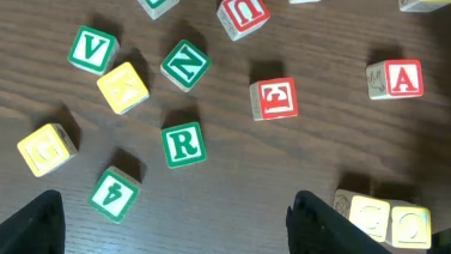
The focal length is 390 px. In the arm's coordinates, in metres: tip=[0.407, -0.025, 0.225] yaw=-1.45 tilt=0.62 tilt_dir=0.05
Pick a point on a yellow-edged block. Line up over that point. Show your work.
Yellow-edged block: pixel (121, 86)
Where the gripper would land: (159, 161)
Error right in the picture ≈ -0.030 m
Error up in the picture ≈ 0.058 m
Picture right, in the arm's axes = (cos(yaw), sin(yaw)) = (cos(-1.45), sin(-1.45)) = (0.121, -0.993)
Picture up, in the arm's axes = (-sin(yaw), cos(yaw)) = (0.993, 0.121)
Move = error right * picture right + error up * picture up = -0.030 * (0.121, -0.993) + 0.058 * (0.993, 0.121) = (0.054, 0.037) m
Target = tip + move = (0.407, -0.025) + (0.054, 0.037) = (0.461, 0.012) m
Length of the move = sqrt(0.054^2 + 0.037^2) = 0.065 m
Already lined up (within 0.02 m)? 0.065 >= 0.02, so no
